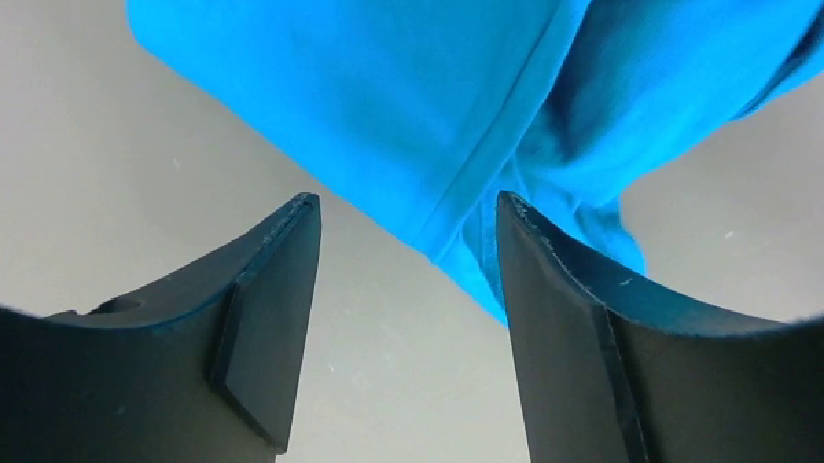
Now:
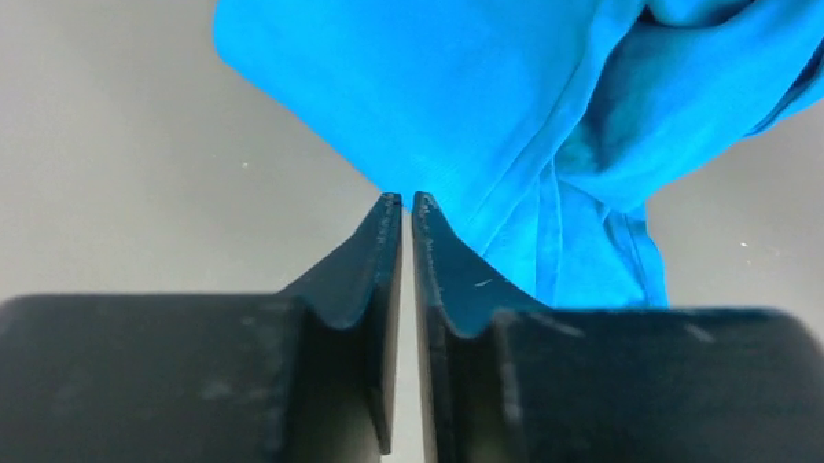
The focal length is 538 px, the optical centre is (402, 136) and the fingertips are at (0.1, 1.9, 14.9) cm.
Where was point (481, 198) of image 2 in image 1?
[436, 195]
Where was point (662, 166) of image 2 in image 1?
[638, 154]
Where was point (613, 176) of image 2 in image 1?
[582, 167]
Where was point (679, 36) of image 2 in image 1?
[654, 1]
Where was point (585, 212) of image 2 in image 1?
[556, 204]
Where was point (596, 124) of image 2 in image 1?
[561, 108]
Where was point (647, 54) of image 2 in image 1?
[617, 24]
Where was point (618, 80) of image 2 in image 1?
[582, 57]
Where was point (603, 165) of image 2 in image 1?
[570, 155]
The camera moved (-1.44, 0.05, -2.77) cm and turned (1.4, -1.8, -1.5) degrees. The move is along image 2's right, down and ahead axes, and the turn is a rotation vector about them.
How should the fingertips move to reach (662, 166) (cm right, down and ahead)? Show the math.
Match in image 1: (638, 154)
Lens distortion: small
Without the rotation = (638, 154) rotated by (-1.4, 1.8, 1.5) degrees = (658, 174)
Disparity in y = 174 - 166 = 8 px, too small to triangulate
Depth by eye: about 18.2 cm
Right of the camera = (x - centre x) * depth / focal length = (662 - 402) * 18.2 / 538 = 8.8 cm
Down from the camera = (y - centre y) * depth / focal length = (166 - 136) * 18.2 / 538 = 1.0 cm
From the fingertips = (right, down, depth) - fingertips = (8.8, 1.0, 18.2) - (0.1, 1.9, 14.9) = (8.7, -0.9, 3.3) cm
Between the fingers? no
